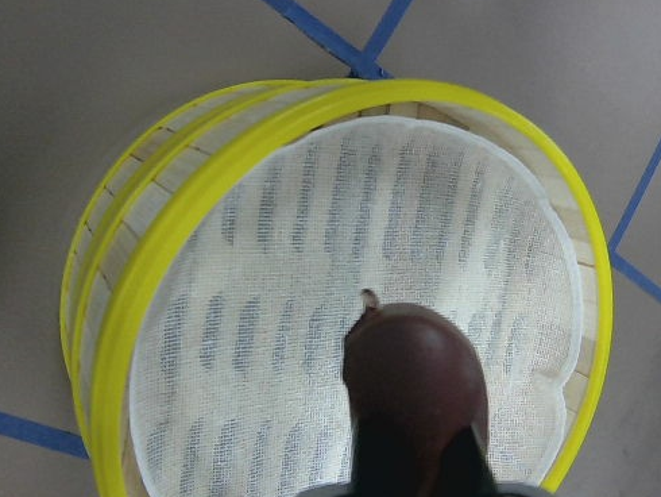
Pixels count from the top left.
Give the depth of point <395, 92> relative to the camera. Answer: 22.1 centimetres
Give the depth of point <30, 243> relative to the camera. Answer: 28.8 centimetres
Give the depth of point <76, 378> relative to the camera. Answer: 24.4 centimetres
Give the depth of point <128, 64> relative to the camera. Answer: 28.9 centimetres
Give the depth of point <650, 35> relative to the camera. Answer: 42.7 centimetres
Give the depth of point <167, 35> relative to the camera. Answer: 29.4 centimetres
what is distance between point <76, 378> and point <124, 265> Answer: 6.7 centimetres
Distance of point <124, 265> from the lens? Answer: 20.4 centimetres
